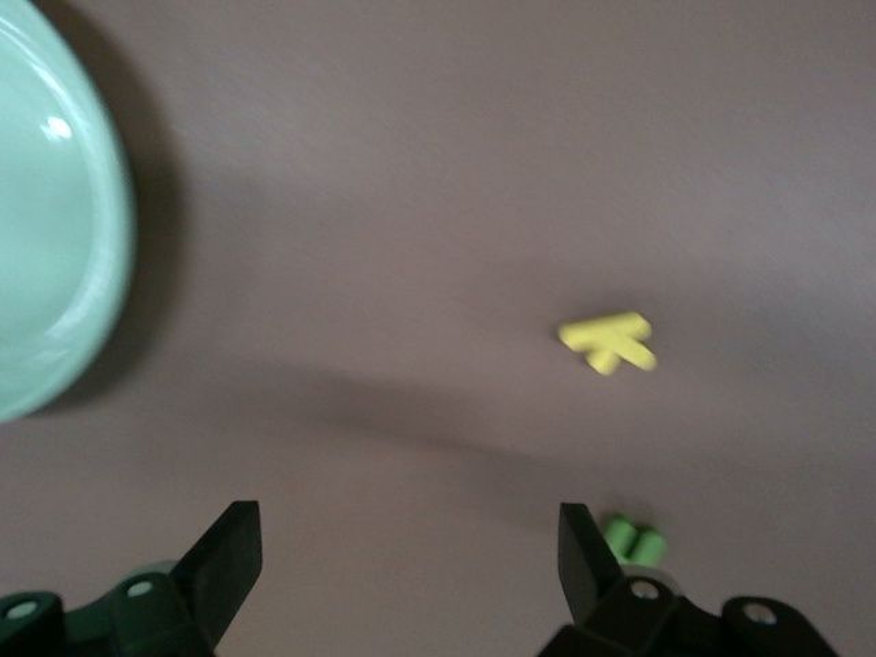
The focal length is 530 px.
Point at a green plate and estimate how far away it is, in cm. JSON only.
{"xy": [65, 188], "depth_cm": 22.6}
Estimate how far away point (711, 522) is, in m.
0.235
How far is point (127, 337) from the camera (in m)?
0.242
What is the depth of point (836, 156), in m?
0.200
